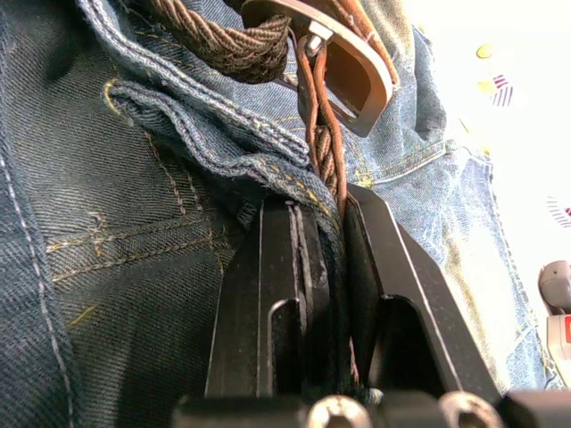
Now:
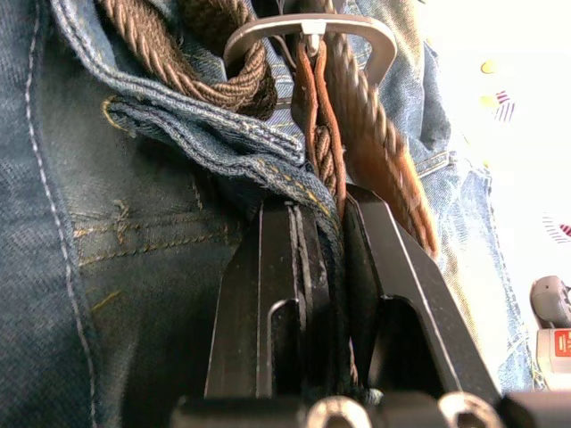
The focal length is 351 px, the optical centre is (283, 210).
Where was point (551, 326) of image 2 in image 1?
[562, 312]
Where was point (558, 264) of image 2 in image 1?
[565, 248]
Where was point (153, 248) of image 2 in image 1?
[133, 258]
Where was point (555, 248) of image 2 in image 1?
[561, 232]
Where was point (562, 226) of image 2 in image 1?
[568, 210]
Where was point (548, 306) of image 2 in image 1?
[557, 292]
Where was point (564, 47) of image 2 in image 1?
[561, 27]
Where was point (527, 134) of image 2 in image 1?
[527, 118]
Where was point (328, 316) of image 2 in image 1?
on the gripper
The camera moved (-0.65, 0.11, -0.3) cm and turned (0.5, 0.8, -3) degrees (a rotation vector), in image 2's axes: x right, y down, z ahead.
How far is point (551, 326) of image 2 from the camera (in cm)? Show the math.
In image 1: (562, 312)
Lens distortion: too large to triangulate
Depth: about 48.2 cm
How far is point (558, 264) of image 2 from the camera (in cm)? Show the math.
In image 1: (565, 248)
Lens distortion: too large to triangulate
Depth: about 52.9 cm
